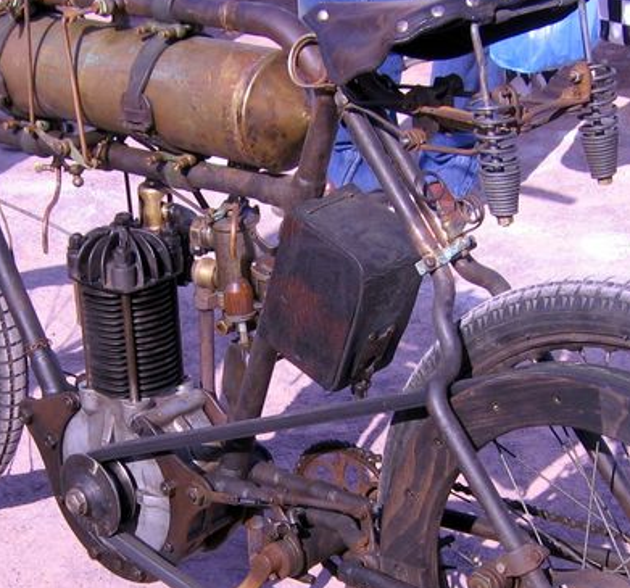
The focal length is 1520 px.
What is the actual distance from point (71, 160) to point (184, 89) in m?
0.37

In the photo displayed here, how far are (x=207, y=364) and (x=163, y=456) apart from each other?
0.67ft

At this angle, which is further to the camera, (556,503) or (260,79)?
(556,503)

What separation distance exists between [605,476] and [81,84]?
1133 millimetres

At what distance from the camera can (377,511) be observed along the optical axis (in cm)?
251

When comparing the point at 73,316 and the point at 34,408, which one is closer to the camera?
the point at 34,408

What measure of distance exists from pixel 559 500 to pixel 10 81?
1532 mm

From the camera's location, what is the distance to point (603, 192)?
5.06 m

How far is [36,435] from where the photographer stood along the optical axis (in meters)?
2.99

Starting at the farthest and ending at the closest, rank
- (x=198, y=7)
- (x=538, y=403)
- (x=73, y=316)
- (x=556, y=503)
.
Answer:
(x=73, y=316), (x=556, y=503), (x=198, y=7), (x=538, y=403)

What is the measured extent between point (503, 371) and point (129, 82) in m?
0.84

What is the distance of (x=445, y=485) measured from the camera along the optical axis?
2.36m

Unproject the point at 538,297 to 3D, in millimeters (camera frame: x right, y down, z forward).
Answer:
(336, 5, 2278)

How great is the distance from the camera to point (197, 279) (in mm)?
2707

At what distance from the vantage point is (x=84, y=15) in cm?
276

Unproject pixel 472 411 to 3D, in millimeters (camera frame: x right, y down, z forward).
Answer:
(235, 175, 2257)

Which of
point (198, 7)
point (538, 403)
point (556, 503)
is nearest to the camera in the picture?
point (538, 403)

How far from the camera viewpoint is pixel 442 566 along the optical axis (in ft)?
8.27

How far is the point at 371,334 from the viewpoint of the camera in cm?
240

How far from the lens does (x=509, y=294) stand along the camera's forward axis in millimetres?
2328

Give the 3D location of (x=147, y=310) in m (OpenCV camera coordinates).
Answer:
(-0.31, 0.03, 2.81)

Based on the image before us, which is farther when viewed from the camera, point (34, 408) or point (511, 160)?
point (34, 408)

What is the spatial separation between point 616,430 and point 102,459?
105cm
